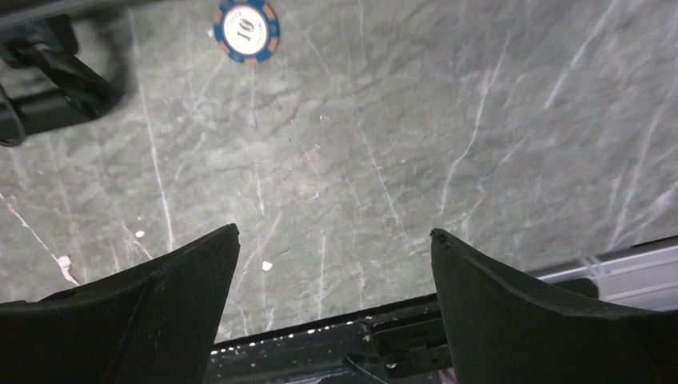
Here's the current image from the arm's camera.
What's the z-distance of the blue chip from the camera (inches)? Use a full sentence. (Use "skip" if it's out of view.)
The camera is separated from the blue chip by 8.4 in.

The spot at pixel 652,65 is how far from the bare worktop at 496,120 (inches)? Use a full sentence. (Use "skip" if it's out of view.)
Between the bare worktop at 496,120 and the spot at pixel 652,65, the distance is 4.0 in.

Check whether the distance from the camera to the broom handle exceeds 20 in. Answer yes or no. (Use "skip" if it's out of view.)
skip

